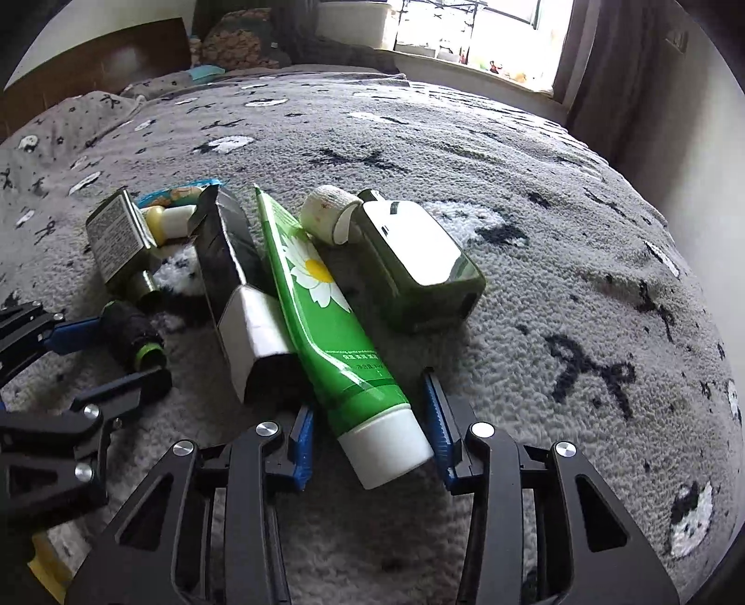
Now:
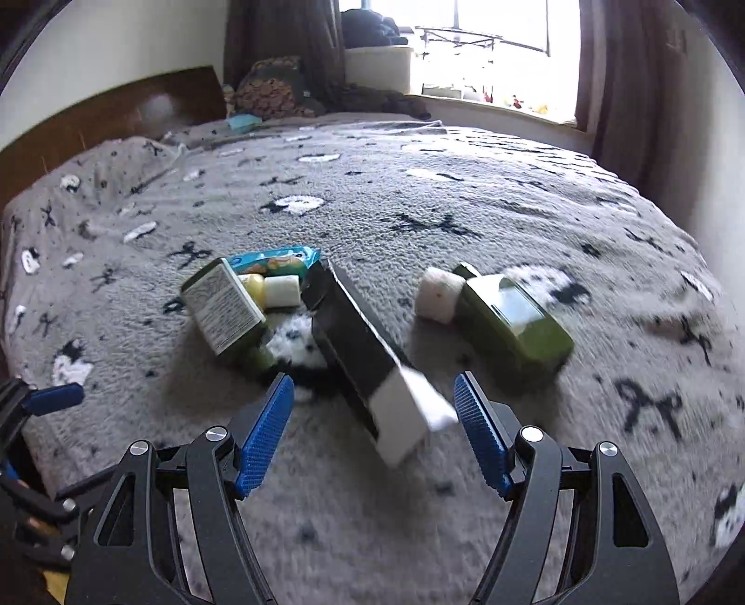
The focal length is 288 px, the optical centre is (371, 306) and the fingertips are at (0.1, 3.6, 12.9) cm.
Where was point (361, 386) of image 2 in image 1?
[214, 309]
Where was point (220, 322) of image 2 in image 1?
[111, 251]
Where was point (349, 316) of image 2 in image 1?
[218, 236]
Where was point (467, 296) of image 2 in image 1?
[357, 217]
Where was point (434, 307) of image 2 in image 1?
[318, 229]
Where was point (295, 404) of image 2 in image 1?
[167, 332]
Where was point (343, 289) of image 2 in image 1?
[219, 210]
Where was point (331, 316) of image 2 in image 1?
[207, 239]
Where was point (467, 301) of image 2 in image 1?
[358, 225]
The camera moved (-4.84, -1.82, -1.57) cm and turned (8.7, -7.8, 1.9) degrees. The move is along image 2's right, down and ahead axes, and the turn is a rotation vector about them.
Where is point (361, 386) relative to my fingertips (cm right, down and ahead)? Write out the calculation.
Match in image 1: (214, 309)
Lens distortion: too large to triangulate
Depth ≈ 13.7 cm
Right of the camera = (x - centre x) × depth / focal length = (361 - 371) × 13.7 / 288 = -0.5 cm
Down from the camera = (y - centre y) × depth / focal length = (386 - 306) × 13.7 / 288 = 3.8 cm
Offset = (right, down, depth) - fingertips = (-0.5, 3.8, 13.7) - (0.1, 3.6, 12.9) = (-0.6, 0.2, 0.8) cm
Between the fingers? maybe
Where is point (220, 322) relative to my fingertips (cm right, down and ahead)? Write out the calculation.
Match in image 1: (111, 251)
Lens distortion: too large to triangulate
Depth ≈ 15.5 cm
Right of the camera ≈ -9.0 cm
Down from the camera ≈ 1.0 cm
Offset = (right, down, depth) - fingertips = (-9.0, 1.0, 15.5) - (0.1, 3.6, 12.9) = (-9.1, -2.6, 2.6) cm
Between the fingers? no
